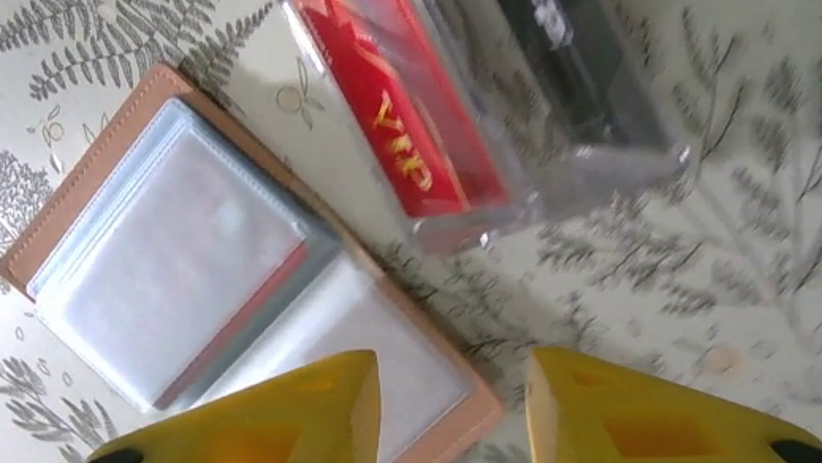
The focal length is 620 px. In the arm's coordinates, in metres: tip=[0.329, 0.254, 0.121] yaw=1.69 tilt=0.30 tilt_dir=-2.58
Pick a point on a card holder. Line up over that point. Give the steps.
Card holder: pixel (190, 238)
Where the gripper would land: (484, 235)
Offset right in the image ≈ -0.097 m
Offset up in the image ≈ -0.012 m
Image right, in the arm's axes = (cos(yaw), sin(yaw)) = (cos(1.69), sin(1.69)) = (-0.119, 0.993)
Image up, in the arm's axes = (-sin(yaw), cos(yaw)) = (-0.993, -0.119)
Move = offset right · image right + offset up · image up = -0.097 · (-0.119, 0.993) + (-0.012) · (-0.993, -0.119) = (0.023, -0.095) m
Goal = tip + move = (0.329, 0.254) + (0.023, -0.095) = (0.352, 0.159) m
Length of the move = √(0.023² + (-0.095)²) = 0.098 m
Lined up to begin with (within 0.02 m)? 0.098 ≥ 0.02, so no
